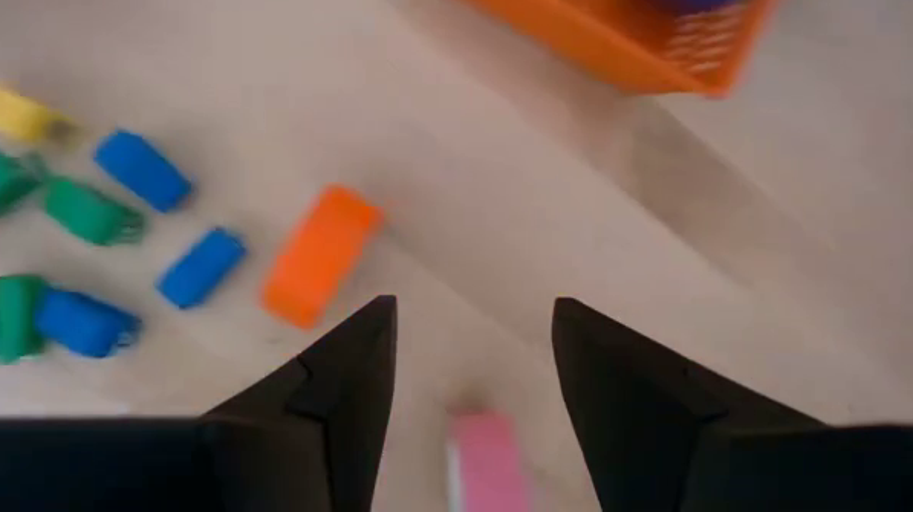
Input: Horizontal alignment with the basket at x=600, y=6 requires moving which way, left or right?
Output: The answer is right.
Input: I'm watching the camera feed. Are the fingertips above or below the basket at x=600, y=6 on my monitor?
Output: The fingertips appear below the basket at x=600, y=6 in the image.
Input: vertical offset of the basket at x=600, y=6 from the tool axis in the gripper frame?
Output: Shift 7.7 centimetres up.
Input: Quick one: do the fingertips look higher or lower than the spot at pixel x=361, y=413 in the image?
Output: In the image, the fingertips appear higher than the spot at pixel x=361, y=413.
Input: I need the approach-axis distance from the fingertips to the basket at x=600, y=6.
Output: Close to 18.3 centimetres.
